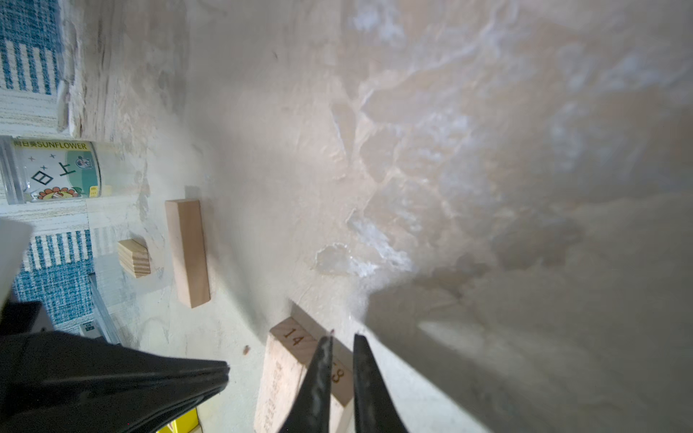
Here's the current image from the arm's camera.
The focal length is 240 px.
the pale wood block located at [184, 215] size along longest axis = 7.6 centimeters
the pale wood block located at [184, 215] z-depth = 17.3 centimeters
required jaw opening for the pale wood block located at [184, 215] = 2.5 centimeters
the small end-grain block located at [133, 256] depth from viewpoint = 26.4 centimeters
